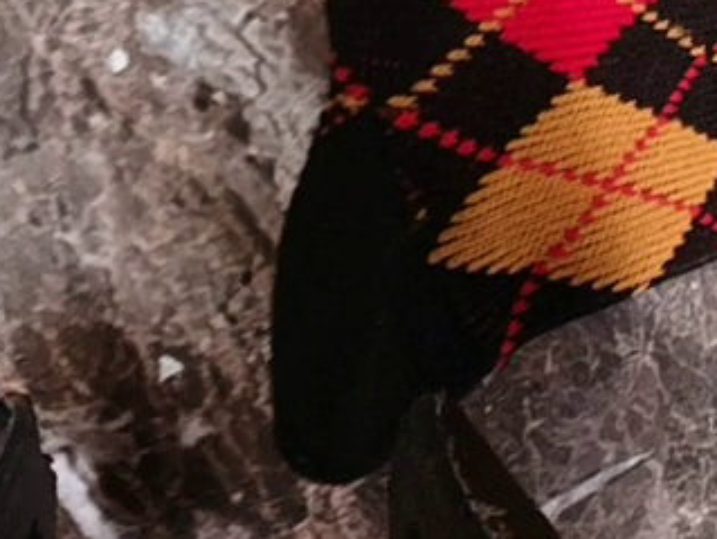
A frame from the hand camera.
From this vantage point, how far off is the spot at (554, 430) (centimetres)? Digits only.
14.2
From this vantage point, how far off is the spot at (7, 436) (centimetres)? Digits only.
6.7
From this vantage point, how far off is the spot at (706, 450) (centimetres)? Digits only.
15.9
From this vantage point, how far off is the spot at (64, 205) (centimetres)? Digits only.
10.7
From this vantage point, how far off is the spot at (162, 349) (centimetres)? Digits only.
11.5
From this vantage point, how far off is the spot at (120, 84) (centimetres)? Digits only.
10.7
